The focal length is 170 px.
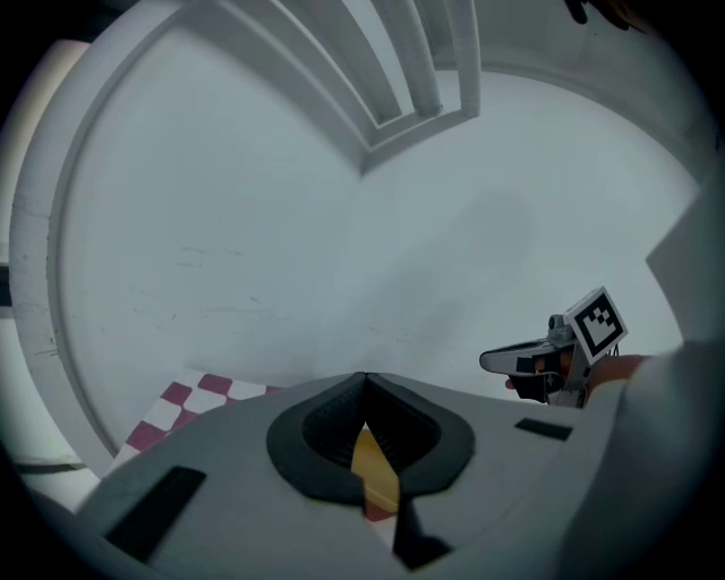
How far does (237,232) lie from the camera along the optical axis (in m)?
0.395

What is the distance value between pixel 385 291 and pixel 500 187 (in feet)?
2.078

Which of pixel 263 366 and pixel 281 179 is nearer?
pixel 281 179

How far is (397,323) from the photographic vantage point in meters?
0.684

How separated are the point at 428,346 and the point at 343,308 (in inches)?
16.18

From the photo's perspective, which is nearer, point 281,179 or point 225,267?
point 225,267

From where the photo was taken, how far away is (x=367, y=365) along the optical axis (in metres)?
0.737

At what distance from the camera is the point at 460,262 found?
1.905 ft

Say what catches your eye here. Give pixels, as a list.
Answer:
- container (375, 469)

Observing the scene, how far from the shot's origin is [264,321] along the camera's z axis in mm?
548

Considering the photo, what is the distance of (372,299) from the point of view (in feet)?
2.421

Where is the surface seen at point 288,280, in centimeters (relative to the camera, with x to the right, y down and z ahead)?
(-27.7, -3.1, 59.7)

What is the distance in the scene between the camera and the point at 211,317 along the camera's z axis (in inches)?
15.01

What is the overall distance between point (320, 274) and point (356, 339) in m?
0.336

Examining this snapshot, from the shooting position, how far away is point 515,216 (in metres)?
0.479

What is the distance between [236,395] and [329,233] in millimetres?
658

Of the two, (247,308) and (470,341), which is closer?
(247,308)

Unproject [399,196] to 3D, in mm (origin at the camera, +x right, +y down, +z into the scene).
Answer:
(157, -409, 693)
